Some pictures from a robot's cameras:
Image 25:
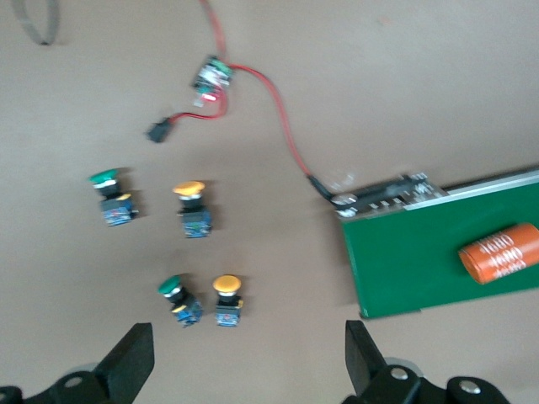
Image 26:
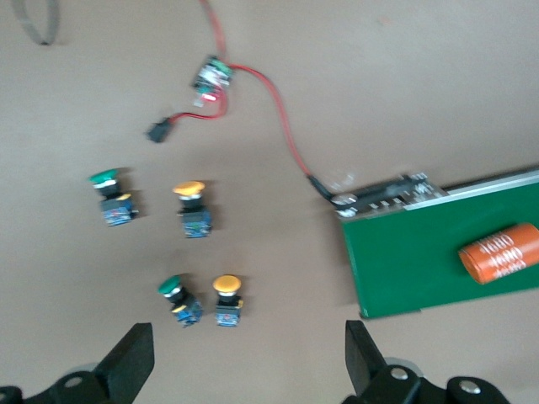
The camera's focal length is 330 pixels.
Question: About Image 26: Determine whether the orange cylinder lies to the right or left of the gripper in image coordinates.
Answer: right

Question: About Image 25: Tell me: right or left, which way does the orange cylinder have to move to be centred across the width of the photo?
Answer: left

